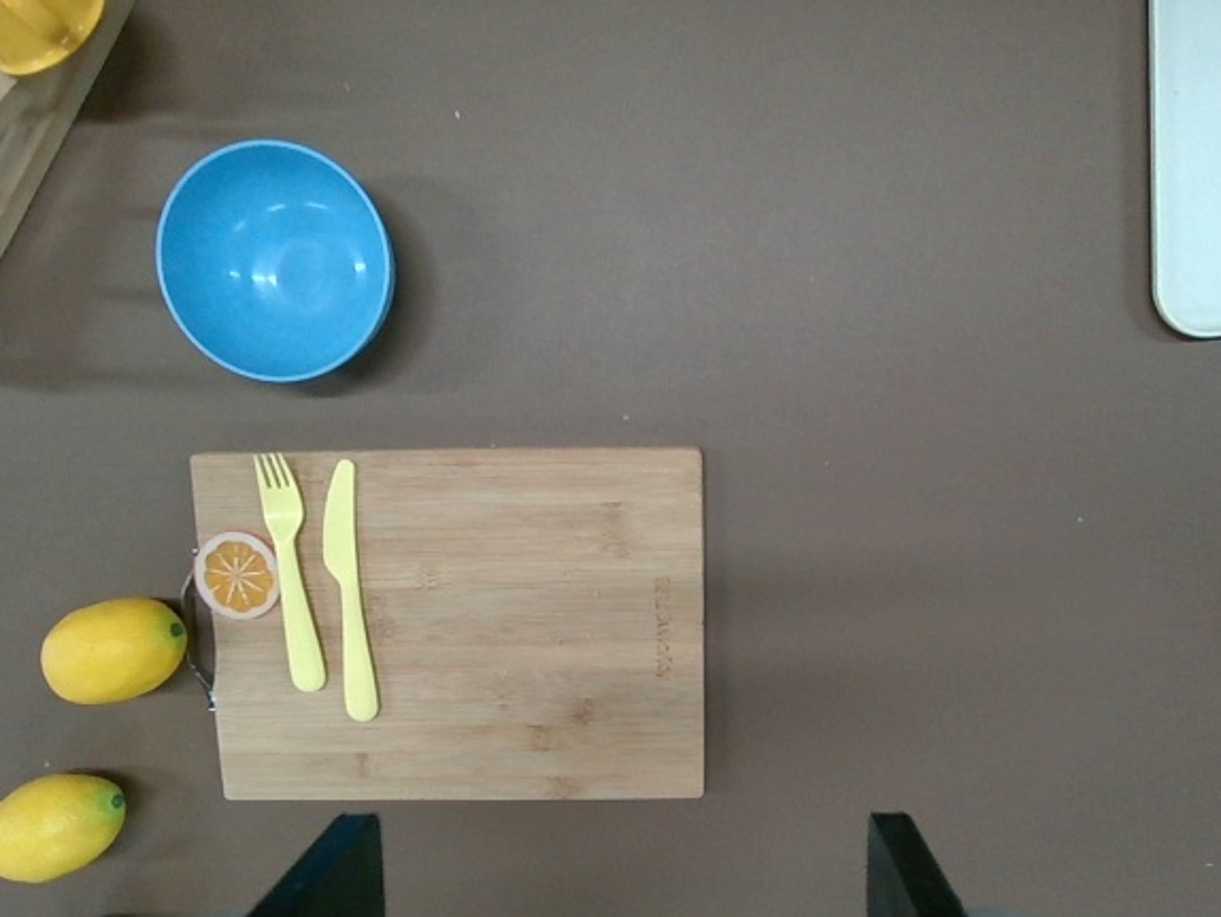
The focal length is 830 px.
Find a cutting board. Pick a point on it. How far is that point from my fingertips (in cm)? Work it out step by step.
Where the fingertips would meet: pixel (627, 831), depth ~ 16.4 cm
Cutting board: pixel (462, 622), depth ~ 54.1 cm
Ahead = object depth - fingertip depth = 54.1 - 16.4 = 37.7 cm
Right of the fingertips ~ -13.2 cm
Down from the fingertips ~ 0.5 cm
Distance = sqrt(ahead**2 + right**2 + down**2) = sqrt(37.7**2 + (-13.2)**2 + 0.5**2) = 39.9 cm
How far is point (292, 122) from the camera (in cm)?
50.7
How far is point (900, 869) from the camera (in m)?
0.127
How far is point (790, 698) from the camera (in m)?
0.562
